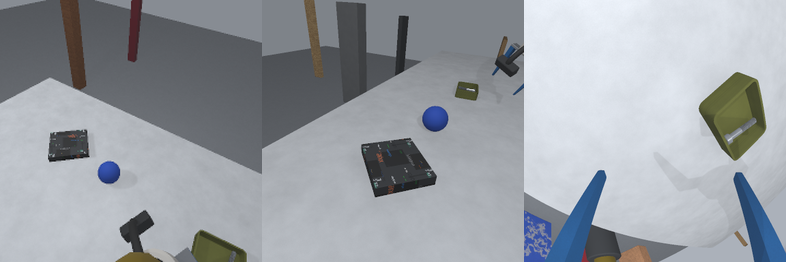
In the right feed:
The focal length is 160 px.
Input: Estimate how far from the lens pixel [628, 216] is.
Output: About 0.262 metres from the camera.
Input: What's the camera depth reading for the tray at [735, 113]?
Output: Close to 0.215 metres.
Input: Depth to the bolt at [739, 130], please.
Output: I'd estimate 0.223 metres.
